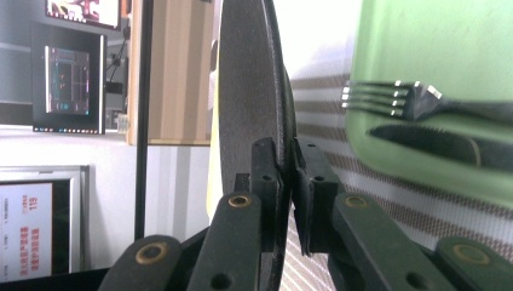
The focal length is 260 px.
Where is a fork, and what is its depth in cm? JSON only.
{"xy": [418, 102], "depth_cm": 16.3}
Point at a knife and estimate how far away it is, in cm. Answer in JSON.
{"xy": [442, 144], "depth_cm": 15.0}
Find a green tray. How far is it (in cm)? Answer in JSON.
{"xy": [436, 35], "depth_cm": 15.4}
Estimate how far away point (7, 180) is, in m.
1.115
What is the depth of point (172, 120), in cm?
146.4
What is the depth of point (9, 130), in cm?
151.4
